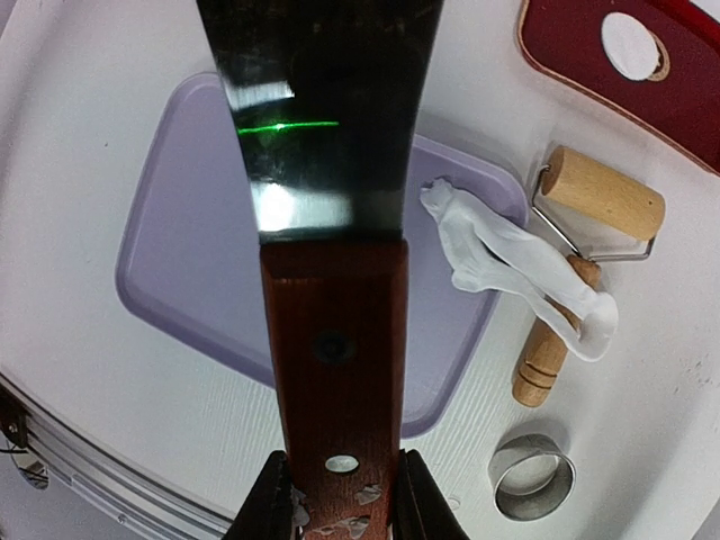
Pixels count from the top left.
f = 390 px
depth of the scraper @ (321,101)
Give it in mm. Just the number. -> 49
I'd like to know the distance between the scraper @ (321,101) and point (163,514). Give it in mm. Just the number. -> 453
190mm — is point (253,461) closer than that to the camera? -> No.
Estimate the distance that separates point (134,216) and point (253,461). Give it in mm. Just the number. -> 247
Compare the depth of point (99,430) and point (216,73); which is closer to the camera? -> point (216,73)
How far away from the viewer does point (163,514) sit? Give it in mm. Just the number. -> 332
